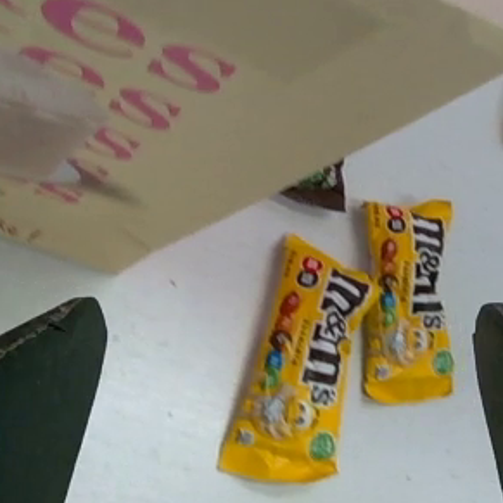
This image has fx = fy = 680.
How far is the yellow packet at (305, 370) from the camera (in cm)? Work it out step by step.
Physical span ≈ 12.2 cm
Opposite edges: (272, 480), (338, 265)
Apparent span = √((338 - 272)² + (480 - 265)²) = 225 px
Distance from the camera = focal length × physical span / apparent span = 680 × 12.2 / 225 = 36.9 cm
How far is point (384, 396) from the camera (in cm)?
41.2
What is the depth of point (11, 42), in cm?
16.4
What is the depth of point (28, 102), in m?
0.193
